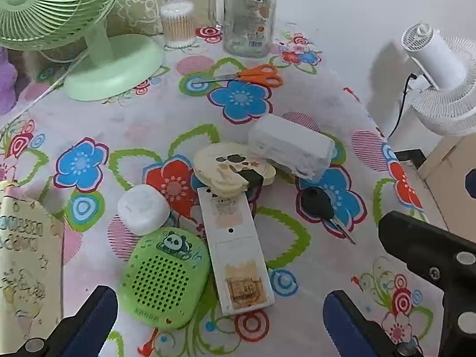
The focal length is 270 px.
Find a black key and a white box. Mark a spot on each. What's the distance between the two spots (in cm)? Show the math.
Black key: pixel (321, 208), depth ≈ 26.3 cm
White box: pixel (288, 145), depth ≈ 25.3 cm
Difference across the image ≈ 7.0 cm
Depth difference = 26.3 − 25.3 = 1.0 cm
Straight-line distance = √(difference across the image² + depth difference²) = √(7.0² + 1.0²) = 7.1 cm
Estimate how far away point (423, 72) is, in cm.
42.2
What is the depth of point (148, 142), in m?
0.307
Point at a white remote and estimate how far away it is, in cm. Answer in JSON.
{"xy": [236, 249], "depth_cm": 22.9}
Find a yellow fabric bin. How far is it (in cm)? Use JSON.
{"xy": [23, 258], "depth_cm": 17.7}
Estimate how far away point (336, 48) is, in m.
0.532
